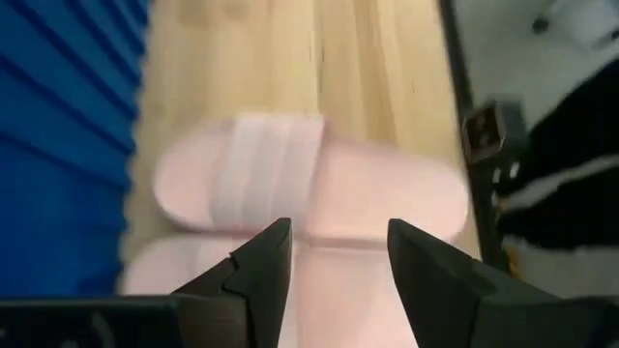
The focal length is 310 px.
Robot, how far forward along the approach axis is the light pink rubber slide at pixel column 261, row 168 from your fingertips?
~11.9 centimeters
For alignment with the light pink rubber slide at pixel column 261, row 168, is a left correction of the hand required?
yes
